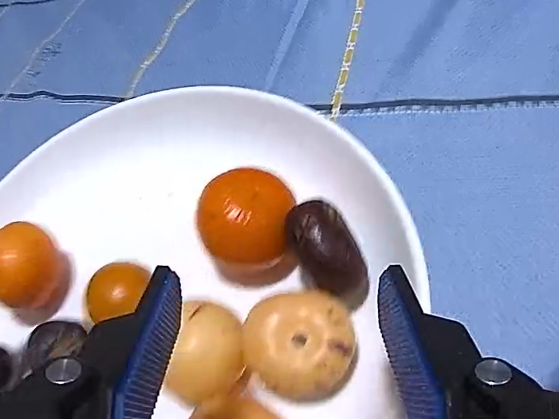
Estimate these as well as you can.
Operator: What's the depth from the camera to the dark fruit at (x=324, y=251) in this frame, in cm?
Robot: 17.5 cm
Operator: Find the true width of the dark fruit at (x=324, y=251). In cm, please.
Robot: 2.2 cm
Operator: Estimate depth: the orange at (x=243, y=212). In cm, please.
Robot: 19.7 cm
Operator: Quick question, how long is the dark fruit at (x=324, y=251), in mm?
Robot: 39 mm
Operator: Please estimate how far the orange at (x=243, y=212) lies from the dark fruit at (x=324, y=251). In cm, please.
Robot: 4.0 cm
